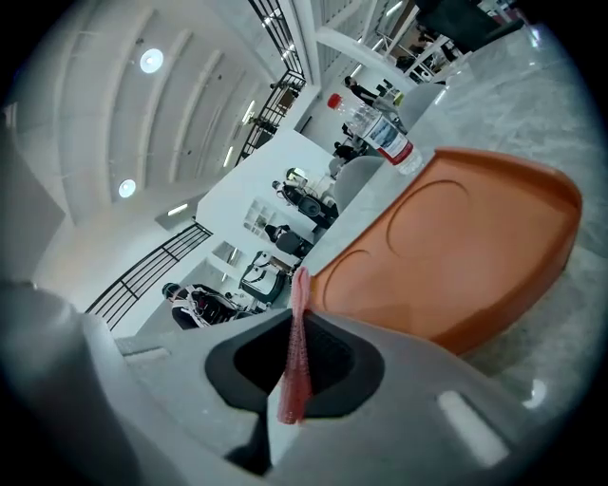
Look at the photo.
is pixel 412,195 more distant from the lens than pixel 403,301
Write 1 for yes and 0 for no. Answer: 1
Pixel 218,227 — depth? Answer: It's roughly 13.5 feet from the lens.
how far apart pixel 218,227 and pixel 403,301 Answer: 15.9 feet or so.
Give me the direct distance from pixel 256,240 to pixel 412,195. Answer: It comes to 13.7 feet.
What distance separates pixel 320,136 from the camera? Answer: Around 13.3 feet.
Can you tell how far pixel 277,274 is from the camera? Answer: Somewhere near 12.9 feet.
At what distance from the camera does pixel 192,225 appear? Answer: Looks like 14.3 feet.
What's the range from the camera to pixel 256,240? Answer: Somewhere near 13.3 feet.
